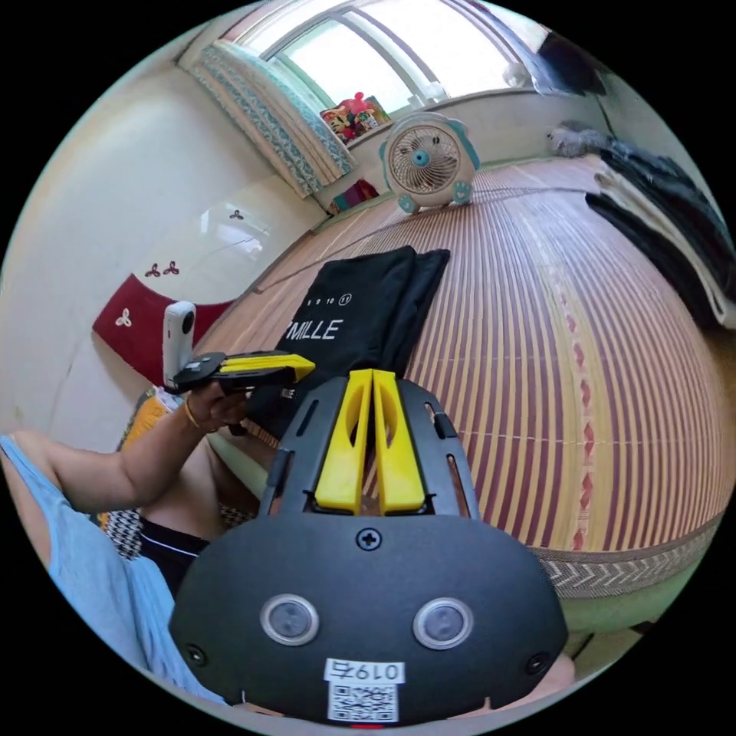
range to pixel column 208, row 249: 142.2 centimeters.
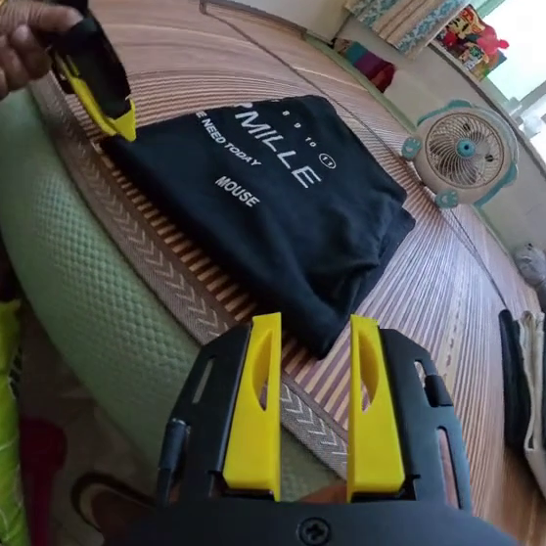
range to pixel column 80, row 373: 30.5 centimeters.
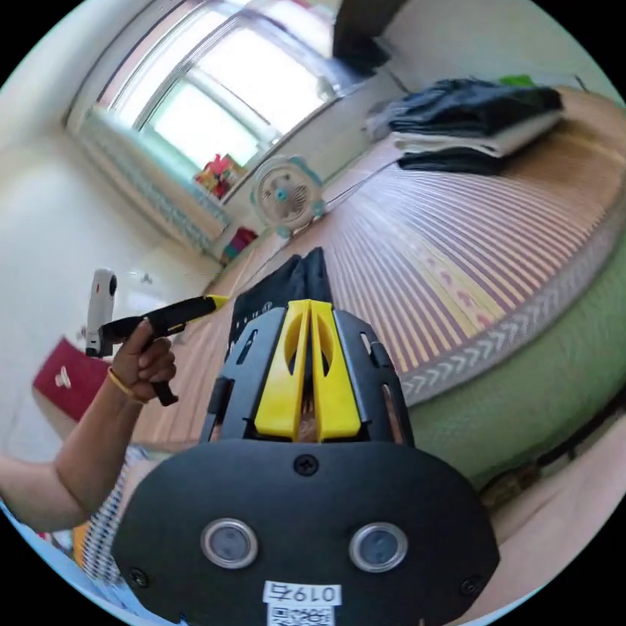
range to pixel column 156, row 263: 218.7 centimeters.
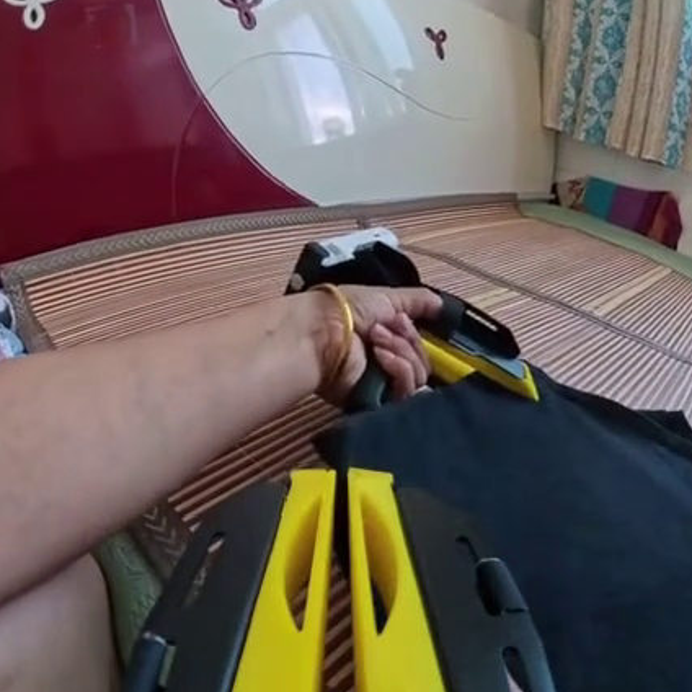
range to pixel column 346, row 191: 155.7 centimeters.
